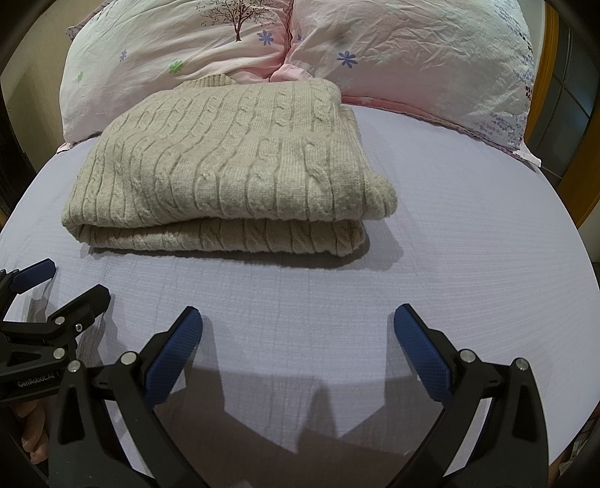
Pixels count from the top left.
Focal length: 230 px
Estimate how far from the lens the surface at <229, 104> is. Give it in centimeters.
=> 16.0 cm.
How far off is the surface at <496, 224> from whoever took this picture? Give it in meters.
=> 0.160 m.
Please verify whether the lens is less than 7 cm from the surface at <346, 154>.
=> No.
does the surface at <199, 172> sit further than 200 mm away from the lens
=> No.
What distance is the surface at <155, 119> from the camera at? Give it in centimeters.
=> 14.6 cm.
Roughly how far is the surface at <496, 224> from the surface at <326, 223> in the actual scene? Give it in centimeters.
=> 17.6 cm.
